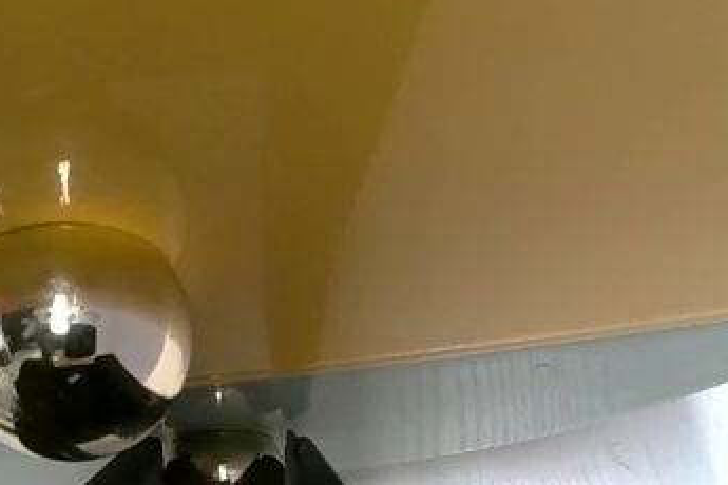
- Which sits nearest the claw tips: the smaller gold knob at (x=222, y=475) or the larger gold knob at (x=70, y=338)?
A: the smaller gold knob
B: the larger gold knob
- A: the smaller gold knob
